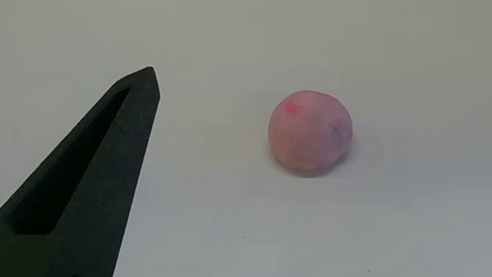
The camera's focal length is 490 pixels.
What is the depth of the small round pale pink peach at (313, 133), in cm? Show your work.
True size: about 5.8 cm
Edges: (268, 133), (353, 133)
Size in pixels = 353 - 268 = 85 px
Distance from the camera = focal length * true size / size in pixels = 490 * 5.8 / 85 = 33.4 cm
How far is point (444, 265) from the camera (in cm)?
28.6
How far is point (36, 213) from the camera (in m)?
0.081
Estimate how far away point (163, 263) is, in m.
0.293
